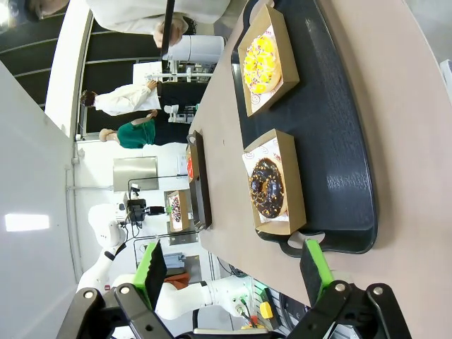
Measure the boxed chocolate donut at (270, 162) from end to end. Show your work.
True span ≈ 14.6 cm
Edges: (265, 133), (283, 234)
Apparent span = sqrt((283 - 265)^2 + (234 - 133)^2) = 103 px
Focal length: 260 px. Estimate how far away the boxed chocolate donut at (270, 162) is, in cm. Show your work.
Depth = focal length * true span / apparent span = 260 * 14.6 / 103 = 36.9 cm
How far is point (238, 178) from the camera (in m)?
0.605
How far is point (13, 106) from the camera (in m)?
1.930
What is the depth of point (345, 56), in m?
0.240
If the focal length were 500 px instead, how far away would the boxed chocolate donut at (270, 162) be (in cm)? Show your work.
Depth = focal length * true span / apparent span = 500 * 14.6 / 103 = 70.9 cm
